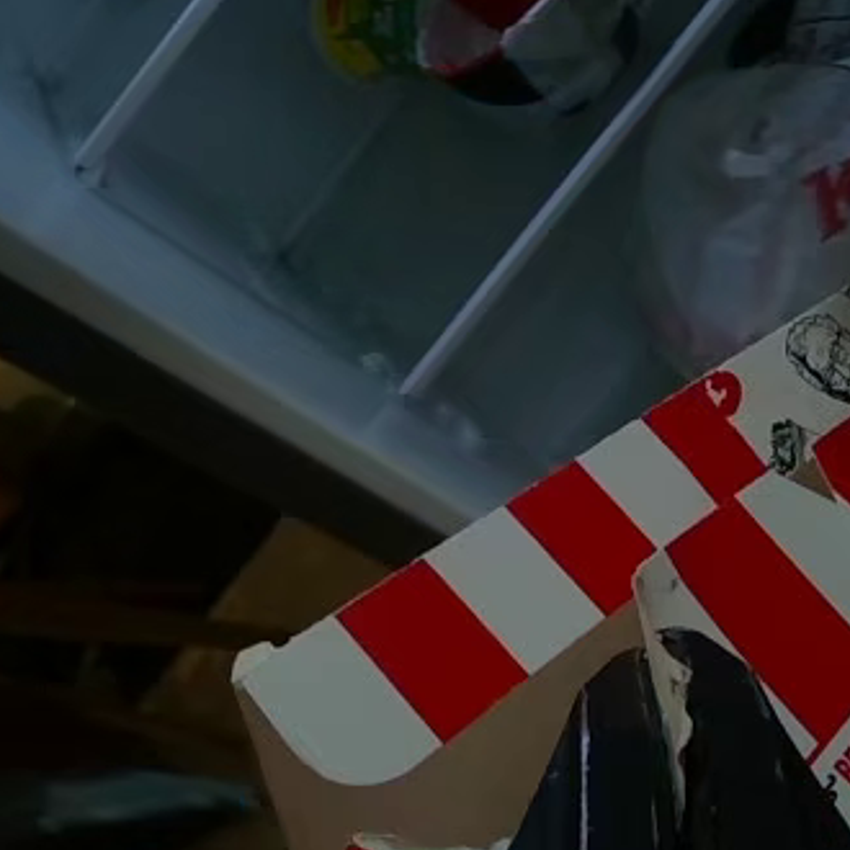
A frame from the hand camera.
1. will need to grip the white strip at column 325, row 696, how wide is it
1.3 centimeters
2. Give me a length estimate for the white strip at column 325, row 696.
2.0 centimeters
